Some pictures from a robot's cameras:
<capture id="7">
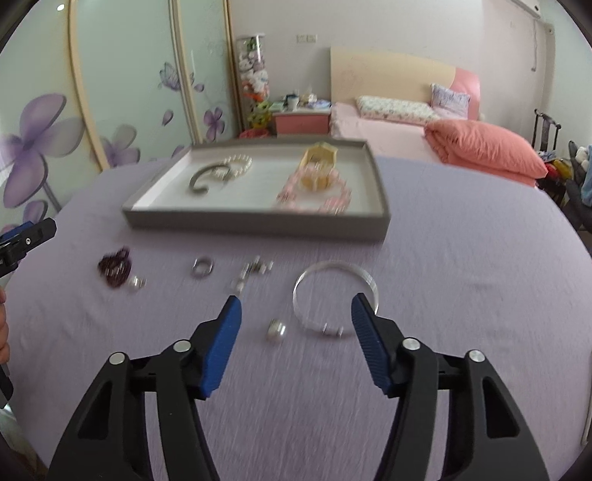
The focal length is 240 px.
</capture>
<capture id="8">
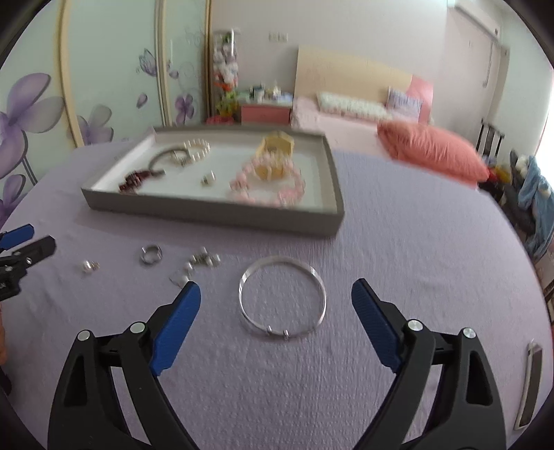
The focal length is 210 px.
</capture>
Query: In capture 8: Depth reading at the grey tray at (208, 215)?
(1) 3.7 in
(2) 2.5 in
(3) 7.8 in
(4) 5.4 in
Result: 3
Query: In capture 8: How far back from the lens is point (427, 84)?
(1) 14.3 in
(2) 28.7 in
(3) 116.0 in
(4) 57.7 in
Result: 4
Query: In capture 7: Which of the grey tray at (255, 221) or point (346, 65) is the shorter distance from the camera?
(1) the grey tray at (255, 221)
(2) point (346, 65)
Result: 1
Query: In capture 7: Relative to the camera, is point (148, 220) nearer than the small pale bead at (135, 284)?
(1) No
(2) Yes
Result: 1
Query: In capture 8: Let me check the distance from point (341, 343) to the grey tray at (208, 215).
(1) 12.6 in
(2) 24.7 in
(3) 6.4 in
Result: 3
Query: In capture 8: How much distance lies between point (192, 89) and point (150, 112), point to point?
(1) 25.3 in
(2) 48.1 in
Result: 1
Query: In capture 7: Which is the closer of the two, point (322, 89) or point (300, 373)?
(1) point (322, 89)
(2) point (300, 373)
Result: 2
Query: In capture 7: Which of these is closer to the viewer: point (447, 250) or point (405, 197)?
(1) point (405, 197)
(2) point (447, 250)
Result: 2
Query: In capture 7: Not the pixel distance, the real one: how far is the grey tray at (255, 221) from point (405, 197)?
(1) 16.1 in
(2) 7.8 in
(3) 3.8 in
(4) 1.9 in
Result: 2
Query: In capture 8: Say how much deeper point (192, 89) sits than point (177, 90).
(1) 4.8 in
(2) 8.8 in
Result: 2
